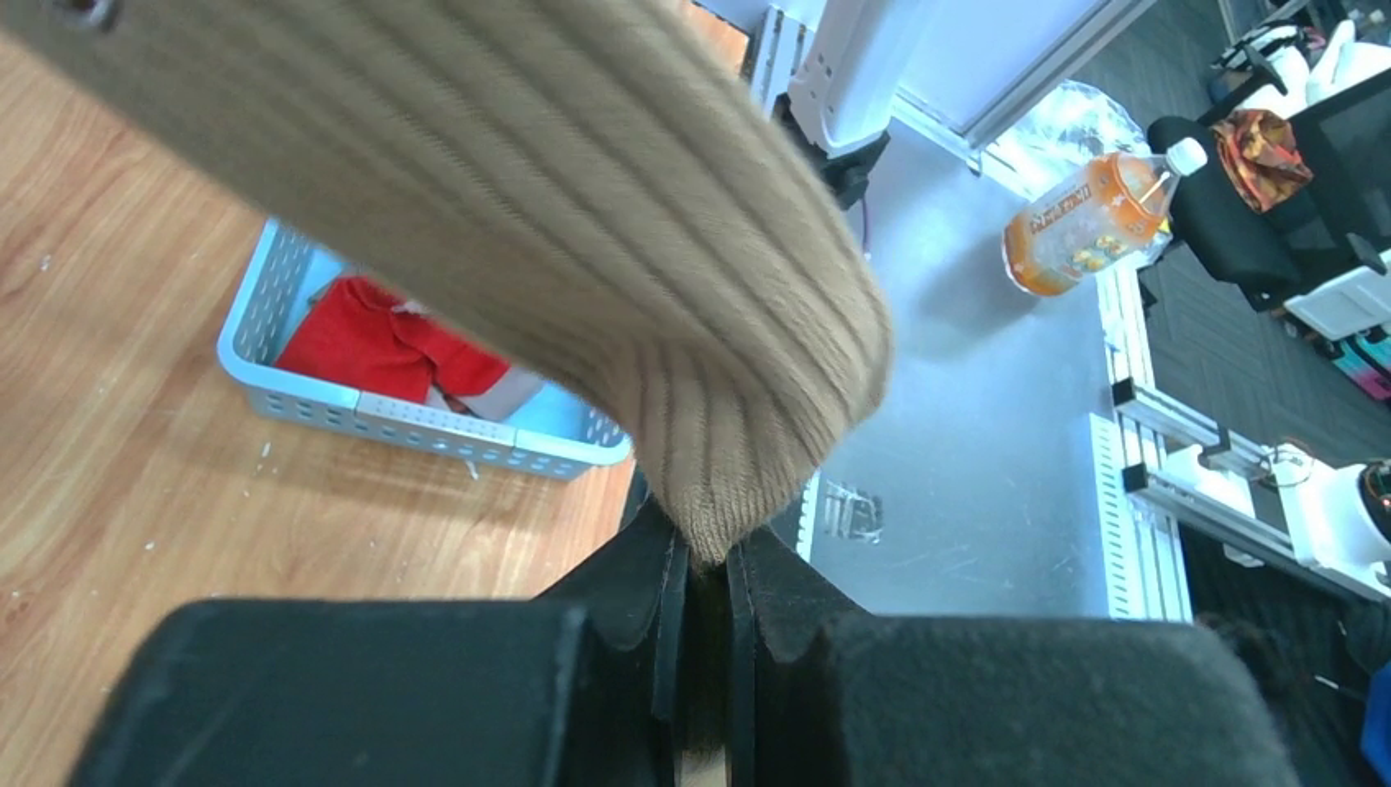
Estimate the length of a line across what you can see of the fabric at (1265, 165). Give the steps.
Real size: about 31.0 cm
Edge pixels: (1238, 110), (1283, 199)
Size in pixels = sqrt((1283 - 1238)^2 + (199 - 110)^2) = 100 px
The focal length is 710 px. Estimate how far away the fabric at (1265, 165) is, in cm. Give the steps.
Distance from the camera = focal length * real size / size in pixels = 710 * 31.0 / 100 = 220.1 cm
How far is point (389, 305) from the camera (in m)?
0.404
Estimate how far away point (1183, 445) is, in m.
0.834
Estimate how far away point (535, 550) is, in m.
0.443
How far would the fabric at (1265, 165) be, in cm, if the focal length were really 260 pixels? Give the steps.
Distance from the camera = focal length * real size / size in pixels = 260 * 31.0 / 100 = 80.6 cm
